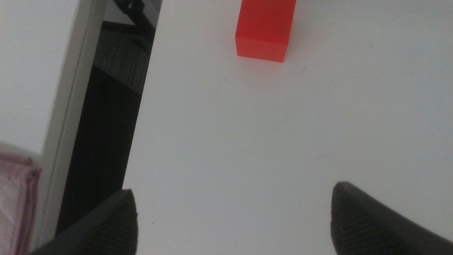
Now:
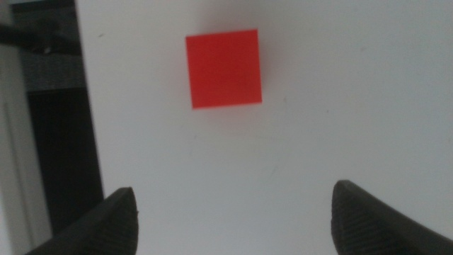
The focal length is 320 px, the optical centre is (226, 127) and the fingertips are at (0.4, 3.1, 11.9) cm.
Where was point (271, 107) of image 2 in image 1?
[291, 71]
